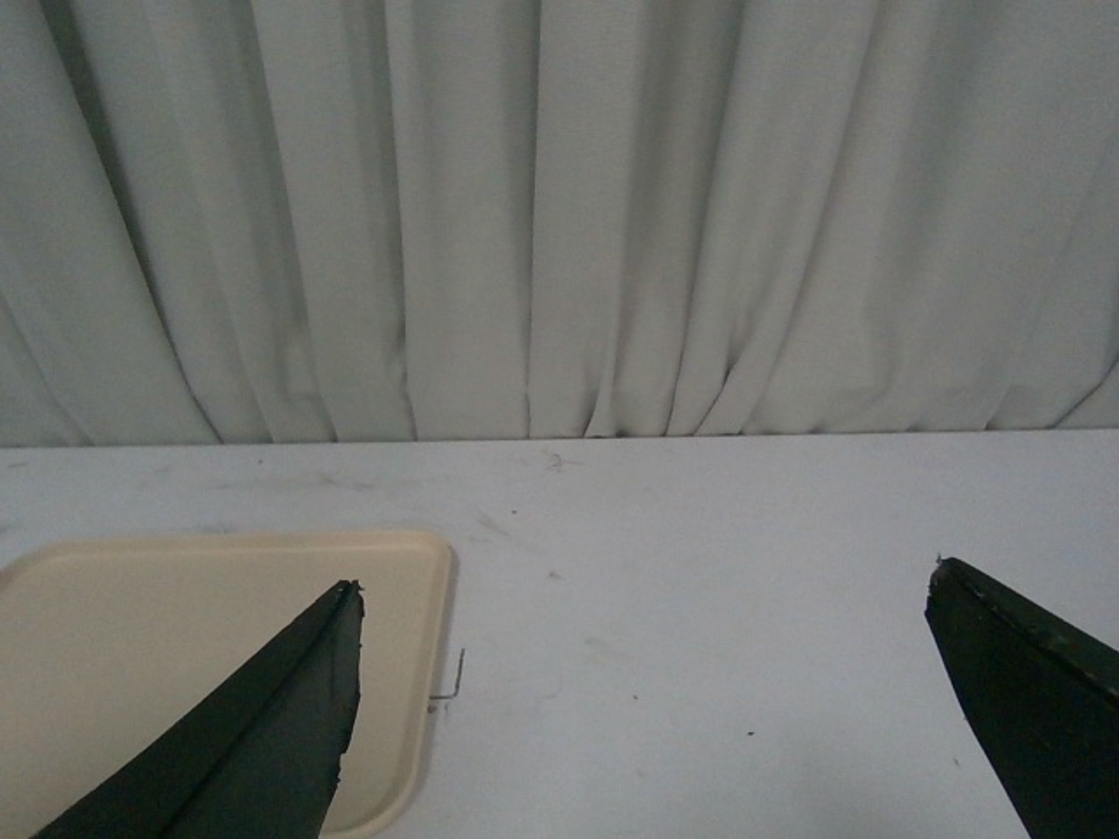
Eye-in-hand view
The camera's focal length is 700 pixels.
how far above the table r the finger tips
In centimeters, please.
approx. 26.1 centimeters
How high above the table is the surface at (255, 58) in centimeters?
approx. 31.2 centimeters
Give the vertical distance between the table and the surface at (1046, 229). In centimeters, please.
approx. 19.8 centimeters
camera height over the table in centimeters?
approx. 33.2 centimeters
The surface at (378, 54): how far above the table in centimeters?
approx. 31.4 centimeters
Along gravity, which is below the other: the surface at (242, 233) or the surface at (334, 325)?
the surface at (334, 325)
